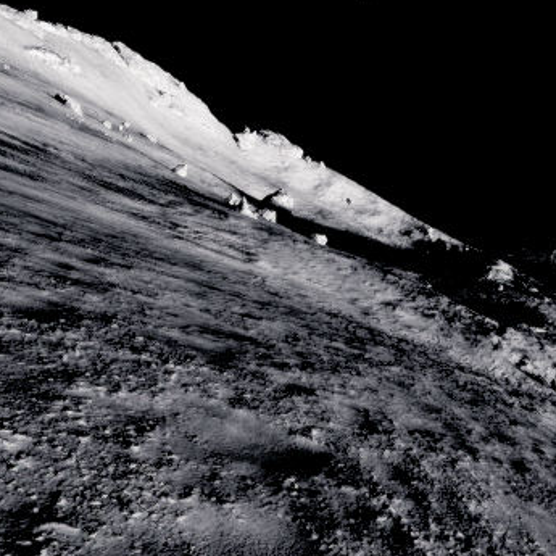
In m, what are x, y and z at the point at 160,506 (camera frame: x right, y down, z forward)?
(-0.67, 1.36, 3.35)

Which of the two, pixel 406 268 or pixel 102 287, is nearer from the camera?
pixel 102 287

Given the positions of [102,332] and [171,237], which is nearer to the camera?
[102,332]

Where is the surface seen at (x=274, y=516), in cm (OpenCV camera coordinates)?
(1, 164, 375)

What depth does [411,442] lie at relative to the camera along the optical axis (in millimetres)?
7005

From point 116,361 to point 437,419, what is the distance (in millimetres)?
6017

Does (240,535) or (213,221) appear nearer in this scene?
(240,535)

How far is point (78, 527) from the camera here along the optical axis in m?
2.90

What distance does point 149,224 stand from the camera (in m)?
20.5

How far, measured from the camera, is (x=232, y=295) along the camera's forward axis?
12933 millimetres

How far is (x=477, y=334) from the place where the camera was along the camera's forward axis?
28.5 metres

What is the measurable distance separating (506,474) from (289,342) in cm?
451

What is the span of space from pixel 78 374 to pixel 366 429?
3.61m

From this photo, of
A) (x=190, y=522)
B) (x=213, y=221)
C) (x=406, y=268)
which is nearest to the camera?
(x=190, y=522)

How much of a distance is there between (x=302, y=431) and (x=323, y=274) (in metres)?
22.2

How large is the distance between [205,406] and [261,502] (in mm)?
1493

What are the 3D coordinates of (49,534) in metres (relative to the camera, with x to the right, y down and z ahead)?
(-1.06, 1.22, 2.78)

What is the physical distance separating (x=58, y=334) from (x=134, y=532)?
9.66 feet

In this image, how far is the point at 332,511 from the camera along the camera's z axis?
416 centimetres

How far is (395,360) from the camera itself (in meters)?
14.0

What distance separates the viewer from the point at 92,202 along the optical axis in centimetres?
1916

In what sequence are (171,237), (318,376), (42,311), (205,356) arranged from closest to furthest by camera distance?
(42,311)
(205,356)
(318,376)
(171,237)

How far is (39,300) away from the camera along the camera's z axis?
6.32m
